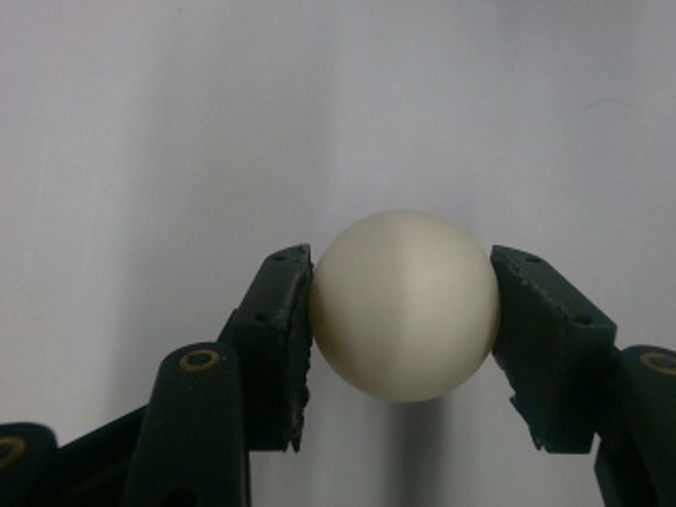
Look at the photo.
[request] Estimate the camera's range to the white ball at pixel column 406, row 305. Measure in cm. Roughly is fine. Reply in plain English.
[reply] The distance from the camera to the white ball at pixel column 406, row 305 is 7 centimeters.
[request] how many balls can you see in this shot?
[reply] There is one ball.
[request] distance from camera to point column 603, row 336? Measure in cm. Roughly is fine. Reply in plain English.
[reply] The distance from the camera to point column 603, row 336 is 6 centimeters.
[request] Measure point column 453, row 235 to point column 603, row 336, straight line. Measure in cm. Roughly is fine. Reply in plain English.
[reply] Straight-line distance, point column 453, row 235 to point column 603, row 336: 3 centimeters.
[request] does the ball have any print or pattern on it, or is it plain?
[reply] It's plain and smooth, with no visible print or pattern.
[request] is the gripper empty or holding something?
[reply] Holding something
